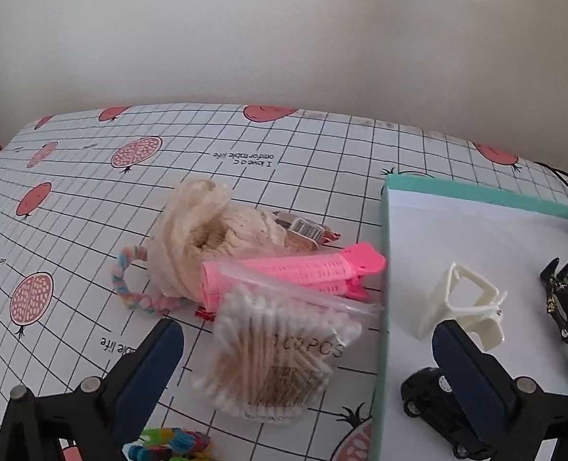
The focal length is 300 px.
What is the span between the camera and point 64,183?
1.020 ft

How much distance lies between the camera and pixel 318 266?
16.2cm

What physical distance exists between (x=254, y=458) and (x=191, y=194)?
6.38 inches

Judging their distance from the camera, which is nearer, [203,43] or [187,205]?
[187,205]

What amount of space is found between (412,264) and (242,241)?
0.12 meters

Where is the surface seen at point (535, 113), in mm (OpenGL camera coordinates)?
(337, 165, -271)

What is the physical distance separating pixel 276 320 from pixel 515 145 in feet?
1.38

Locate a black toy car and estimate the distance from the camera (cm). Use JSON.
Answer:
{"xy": [437, 403], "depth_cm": 11.7}

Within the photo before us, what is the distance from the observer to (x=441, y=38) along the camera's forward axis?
0.27m

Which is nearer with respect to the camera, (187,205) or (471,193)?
(187,205)

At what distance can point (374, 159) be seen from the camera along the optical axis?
28.1cm

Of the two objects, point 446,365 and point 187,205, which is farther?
point 187,205

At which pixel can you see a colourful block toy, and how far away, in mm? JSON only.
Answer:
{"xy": [176, 456], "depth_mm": 108}

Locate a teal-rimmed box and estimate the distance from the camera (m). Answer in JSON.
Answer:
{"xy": [491, 196], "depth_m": 0.209}

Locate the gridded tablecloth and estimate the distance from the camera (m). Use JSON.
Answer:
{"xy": [65, 205], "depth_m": 0.281}

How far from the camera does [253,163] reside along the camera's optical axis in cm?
28.9

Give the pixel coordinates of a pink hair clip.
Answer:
(297, 277)

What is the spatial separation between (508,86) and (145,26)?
0.55 metres

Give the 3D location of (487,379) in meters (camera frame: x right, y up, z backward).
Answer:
(0.056, -0.042, -0.061)

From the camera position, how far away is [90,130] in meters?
0.40

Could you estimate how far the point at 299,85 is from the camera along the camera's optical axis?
1.264 feet

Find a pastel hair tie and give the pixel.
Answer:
(133, 287)

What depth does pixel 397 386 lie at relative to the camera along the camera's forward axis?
147 mm
